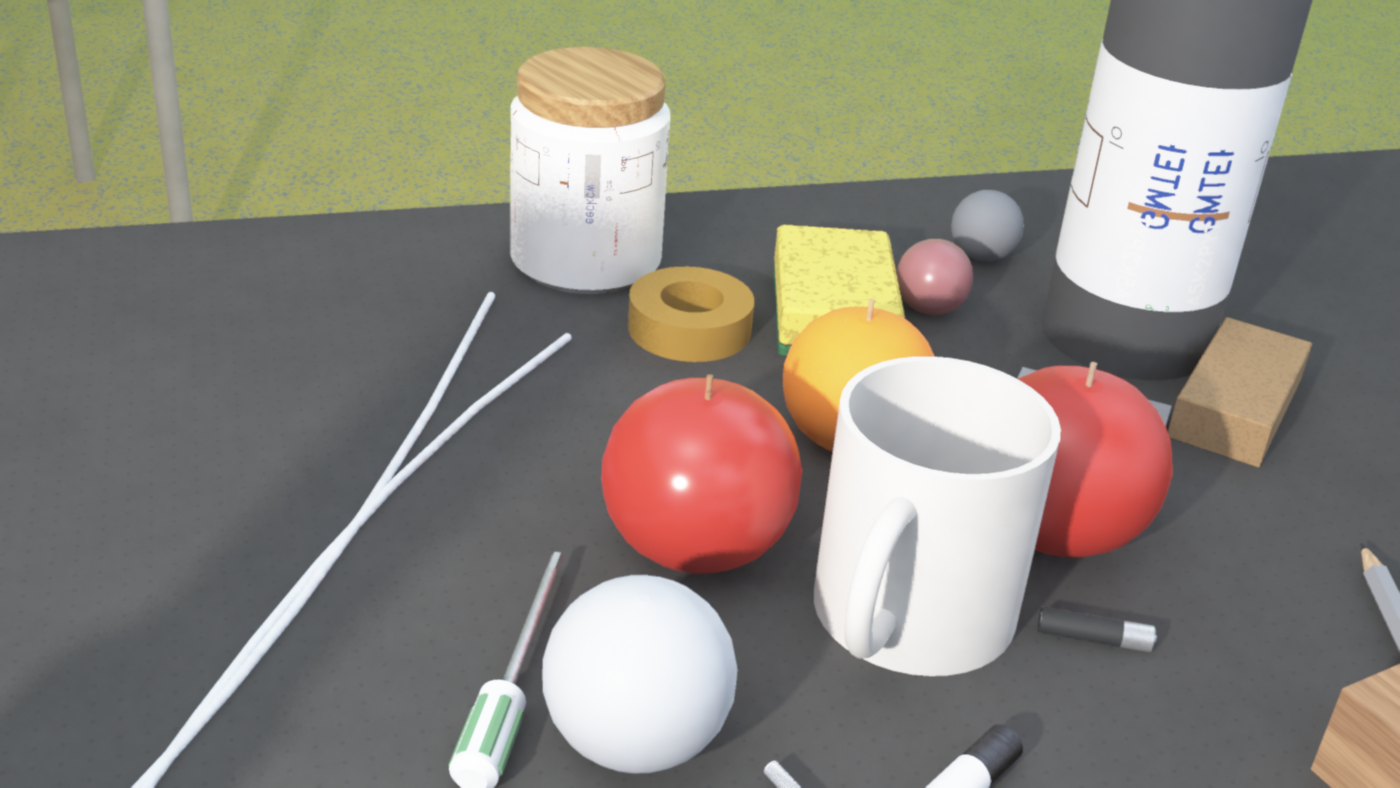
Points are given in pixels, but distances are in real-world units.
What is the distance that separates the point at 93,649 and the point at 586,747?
196mm

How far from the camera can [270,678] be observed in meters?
0.58

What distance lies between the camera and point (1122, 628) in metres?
0.62

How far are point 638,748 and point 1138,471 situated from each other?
23.8cm

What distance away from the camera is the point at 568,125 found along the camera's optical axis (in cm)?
77.8

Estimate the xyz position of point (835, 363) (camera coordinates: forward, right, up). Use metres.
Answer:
(0.684, 0.058, 0.013)

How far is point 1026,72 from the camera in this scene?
2.91 meters

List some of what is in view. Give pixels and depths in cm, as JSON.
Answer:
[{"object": "jar", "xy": [588, 169], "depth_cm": 78.4}]

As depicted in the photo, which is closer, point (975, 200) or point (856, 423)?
point (856, 423)

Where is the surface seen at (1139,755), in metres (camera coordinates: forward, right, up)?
(0.574, 0.159, -0.131)

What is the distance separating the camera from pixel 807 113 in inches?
105.37

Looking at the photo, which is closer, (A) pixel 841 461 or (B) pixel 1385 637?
(A) pixel 841 461

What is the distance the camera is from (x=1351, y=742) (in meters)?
0.55

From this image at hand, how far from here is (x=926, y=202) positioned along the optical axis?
0.95 metres

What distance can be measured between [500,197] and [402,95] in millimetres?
408

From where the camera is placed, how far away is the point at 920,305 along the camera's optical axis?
820mm

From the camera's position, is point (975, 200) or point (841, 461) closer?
point (841, 461)

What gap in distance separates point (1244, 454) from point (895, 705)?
9.81 inches
